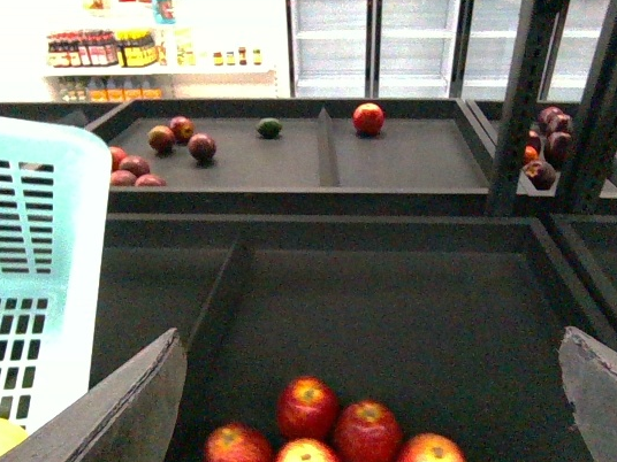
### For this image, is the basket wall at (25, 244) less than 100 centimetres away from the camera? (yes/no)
yes

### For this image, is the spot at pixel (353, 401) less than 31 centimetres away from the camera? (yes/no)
no

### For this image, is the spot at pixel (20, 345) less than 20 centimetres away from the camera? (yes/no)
no

